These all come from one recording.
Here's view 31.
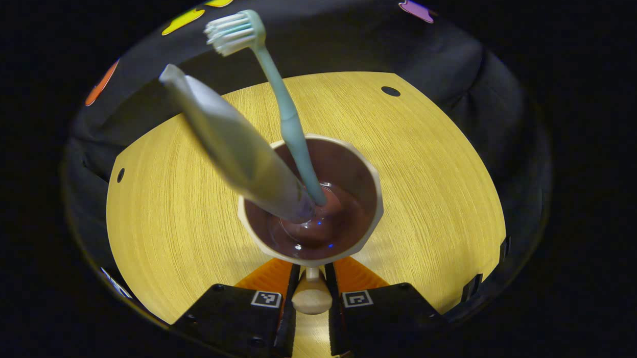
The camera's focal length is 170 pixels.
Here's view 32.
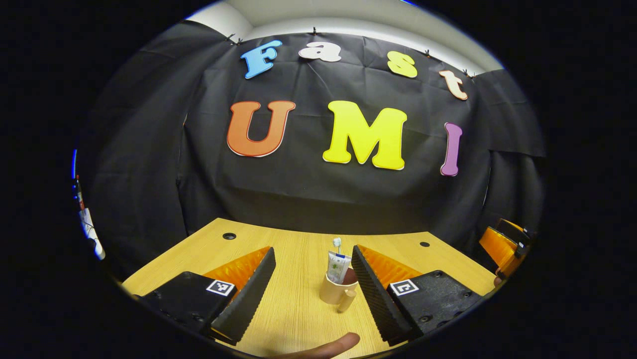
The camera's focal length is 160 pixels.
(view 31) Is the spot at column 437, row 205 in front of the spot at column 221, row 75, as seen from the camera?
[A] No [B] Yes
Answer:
[B]
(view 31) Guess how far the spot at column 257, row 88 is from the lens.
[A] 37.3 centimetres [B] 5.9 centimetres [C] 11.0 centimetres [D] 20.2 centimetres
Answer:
[A]
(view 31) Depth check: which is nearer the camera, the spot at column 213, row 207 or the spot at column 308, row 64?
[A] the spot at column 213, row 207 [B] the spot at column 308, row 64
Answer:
[A]
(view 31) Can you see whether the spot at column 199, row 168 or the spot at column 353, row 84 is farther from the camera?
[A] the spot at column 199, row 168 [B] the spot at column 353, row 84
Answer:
[B]
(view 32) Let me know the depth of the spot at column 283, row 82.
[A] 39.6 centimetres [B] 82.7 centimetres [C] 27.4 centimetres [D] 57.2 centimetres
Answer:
[D]
